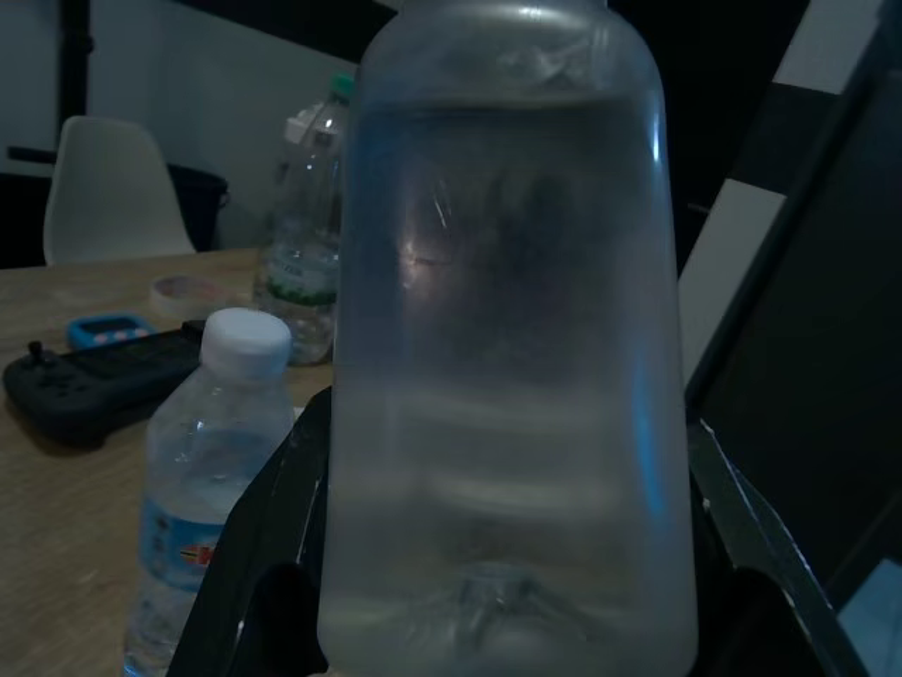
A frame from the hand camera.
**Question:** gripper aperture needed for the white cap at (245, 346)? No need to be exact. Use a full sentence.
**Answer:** The real width of the white cap at (245, 346) is roughly 29 mm.

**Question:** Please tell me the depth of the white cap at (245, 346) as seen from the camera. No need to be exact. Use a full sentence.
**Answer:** The distance between the lens and the white cap at (245, 346) is 192 mm.

